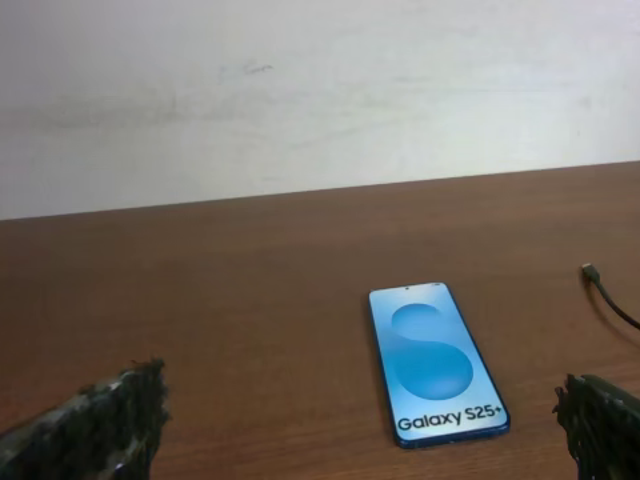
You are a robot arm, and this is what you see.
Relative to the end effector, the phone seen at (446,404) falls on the right.
